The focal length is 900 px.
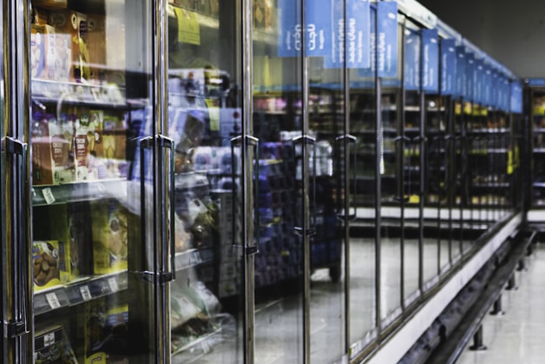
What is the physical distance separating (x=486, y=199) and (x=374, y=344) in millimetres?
6773

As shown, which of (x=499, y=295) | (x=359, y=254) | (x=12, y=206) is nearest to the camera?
(x=12, y=206)

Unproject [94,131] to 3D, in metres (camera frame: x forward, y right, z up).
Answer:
(2.43, -0.48, 0.14)

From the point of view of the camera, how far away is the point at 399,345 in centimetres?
543

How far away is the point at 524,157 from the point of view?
16.4 meters

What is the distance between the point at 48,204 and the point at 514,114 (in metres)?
13.5

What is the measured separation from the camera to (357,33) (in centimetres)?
434

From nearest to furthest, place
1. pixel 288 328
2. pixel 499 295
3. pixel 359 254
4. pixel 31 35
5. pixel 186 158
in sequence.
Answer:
1. pixel 31 35
2. pixel 186 158
3. pixel 288 328
4. pixel 359 254
5. pixel 499 295

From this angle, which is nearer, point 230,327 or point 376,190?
point 230,327

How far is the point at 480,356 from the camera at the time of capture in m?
7.10

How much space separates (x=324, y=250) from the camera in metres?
4.93

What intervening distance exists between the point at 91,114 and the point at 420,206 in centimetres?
469

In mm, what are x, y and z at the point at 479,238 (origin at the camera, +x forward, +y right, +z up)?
(10063, 2258, -623)

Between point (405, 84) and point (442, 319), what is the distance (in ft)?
5.94

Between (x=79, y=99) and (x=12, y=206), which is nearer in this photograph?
(x=12, y=206)

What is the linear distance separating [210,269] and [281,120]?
0.94m

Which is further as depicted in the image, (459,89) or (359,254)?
(459,89)

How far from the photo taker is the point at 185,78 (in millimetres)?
2995

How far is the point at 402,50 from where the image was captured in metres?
6.26

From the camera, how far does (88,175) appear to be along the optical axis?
2376mm

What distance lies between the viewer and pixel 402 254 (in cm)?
599

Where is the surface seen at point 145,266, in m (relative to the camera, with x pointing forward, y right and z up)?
(2.42, -0.34, -0.23)

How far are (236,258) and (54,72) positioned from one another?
3.70 ft
